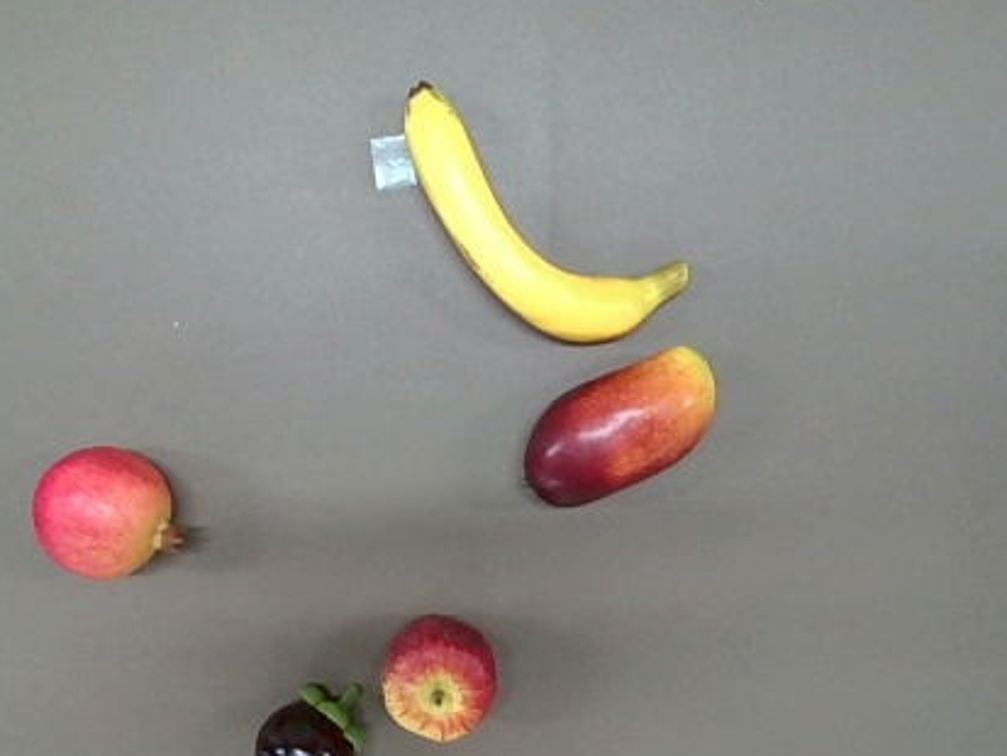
Query: Quick check: is the apple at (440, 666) more than 3cm wide? Write 1 for yes and 0 for no.
Result: 1
Query: The banana remains still. In the picture, must the apple travel down or up to get to it?
Result: up
